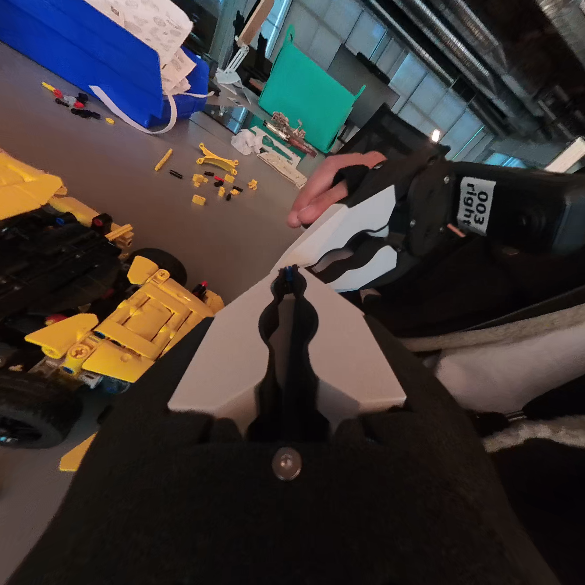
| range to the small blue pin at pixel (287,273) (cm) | 13.3 |
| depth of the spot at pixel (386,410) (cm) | 6.4 |
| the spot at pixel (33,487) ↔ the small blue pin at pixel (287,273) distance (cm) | 14.7 |
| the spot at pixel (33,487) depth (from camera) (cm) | 10.6 |
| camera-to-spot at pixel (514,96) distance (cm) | 433.0 |
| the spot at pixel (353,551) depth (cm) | 3.9 |
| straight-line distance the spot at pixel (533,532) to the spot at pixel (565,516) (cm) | 2.2 |
